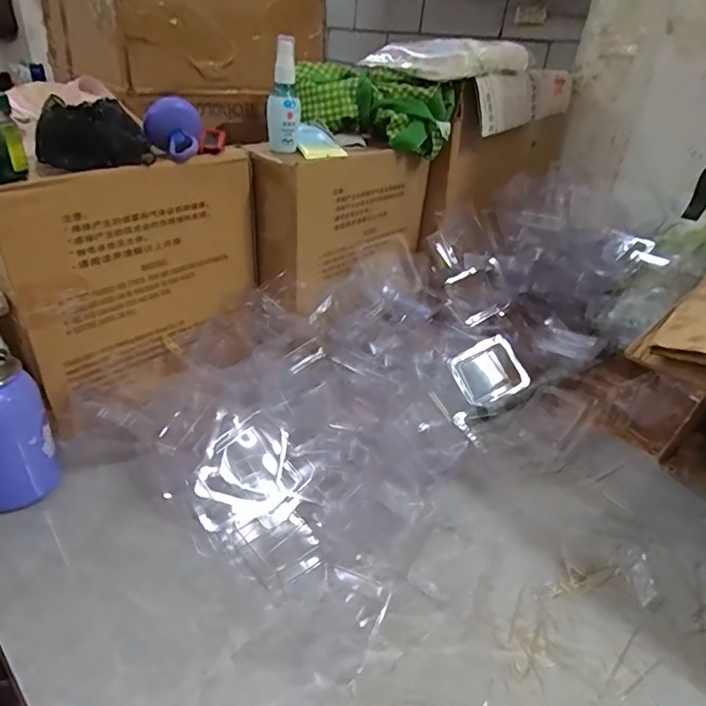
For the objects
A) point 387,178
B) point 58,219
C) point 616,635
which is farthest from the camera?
point 387,178

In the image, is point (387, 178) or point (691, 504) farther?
point (387, 178)

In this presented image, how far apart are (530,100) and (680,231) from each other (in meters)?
0.304

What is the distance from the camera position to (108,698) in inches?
13.59

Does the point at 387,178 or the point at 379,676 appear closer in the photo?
the point at 379,676

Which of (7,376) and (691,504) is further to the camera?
(691,504)

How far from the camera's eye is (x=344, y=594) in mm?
422

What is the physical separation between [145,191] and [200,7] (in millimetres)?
400

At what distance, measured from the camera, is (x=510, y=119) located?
76.5 cm

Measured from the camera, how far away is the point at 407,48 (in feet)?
2.264

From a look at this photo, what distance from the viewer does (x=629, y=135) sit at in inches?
35.12

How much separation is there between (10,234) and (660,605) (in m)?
0.655

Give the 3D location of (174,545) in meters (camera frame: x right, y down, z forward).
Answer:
(-0.157, 0.169, 0.447)

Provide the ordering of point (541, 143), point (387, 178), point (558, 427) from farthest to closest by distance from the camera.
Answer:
point (541, 143) > point (387, 178) > point (558, 427)

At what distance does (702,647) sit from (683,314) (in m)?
0.277

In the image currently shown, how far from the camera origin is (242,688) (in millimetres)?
356

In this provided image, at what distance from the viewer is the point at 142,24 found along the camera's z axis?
0.676 metres

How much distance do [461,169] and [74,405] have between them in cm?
62.4

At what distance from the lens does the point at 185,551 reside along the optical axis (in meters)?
0.442

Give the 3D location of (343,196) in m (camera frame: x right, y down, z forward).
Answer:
(-0.012, -0.200, 0.652)

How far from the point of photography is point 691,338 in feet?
1.380

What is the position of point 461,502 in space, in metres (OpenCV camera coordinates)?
(0.109, 0.150, 0.508)

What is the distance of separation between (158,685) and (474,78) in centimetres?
76.3
